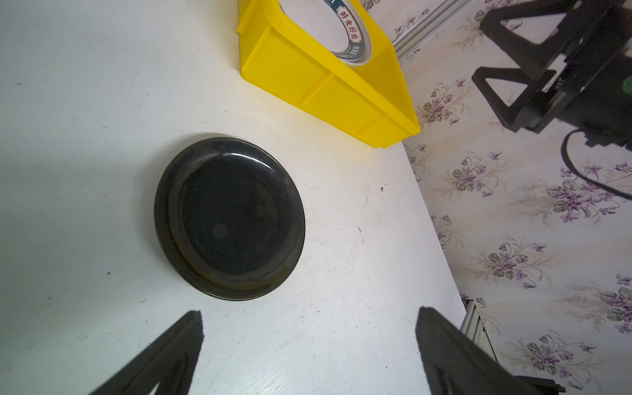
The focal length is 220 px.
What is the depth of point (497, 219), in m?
0.594
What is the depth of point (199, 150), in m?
0.206
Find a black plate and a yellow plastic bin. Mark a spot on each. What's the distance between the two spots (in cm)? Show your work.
Black plate: at (228, 218), depth: about 21.8 cm
Yellow plastic bin: at (329, 92), depth: about 33.1 cm
Offset across the image: about 19.5 cm
Depth offset = 33.1 - 21.8 = 11.3 cm
Straight-line distance = sqrt(offset across the image^2 + depth offset^2) = sqrt(19.5^2 + 11.3^2) = 22.5 cm
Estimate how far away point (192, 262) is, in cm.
17.5
